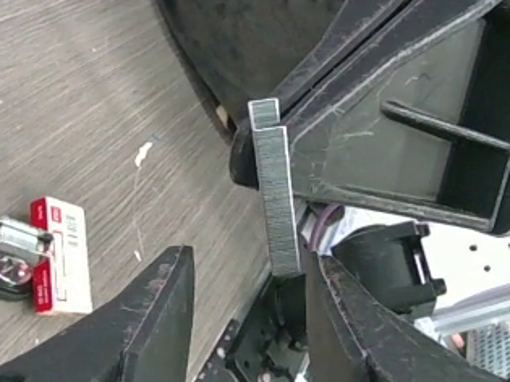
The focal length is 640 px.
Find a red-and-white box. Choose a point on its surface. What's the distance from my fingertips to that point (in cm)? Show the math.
Where the fingertips would meet: pixel (247, 261), depth ≈ 14.9 cm
Red-and-white box: pixel (59, 275), depth ≈ 36.9 cm
Ahead = object depth - fingertip depth = 36.9 - 14.9 = 22.0 cm
Right of the fingertips ≈ -11.3 cm
Down from the fingertips ≈ 3.4 cm
Distance = sqrt(ahead^2 + right^2 + down^2) = sqrt(22.0^2 + (-11.3)^2 + 3.4^2) = 25.0 cm
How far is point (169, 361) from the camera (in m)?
0.11
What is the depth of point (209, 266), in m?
0.53
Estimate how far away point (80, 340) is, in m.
0.09
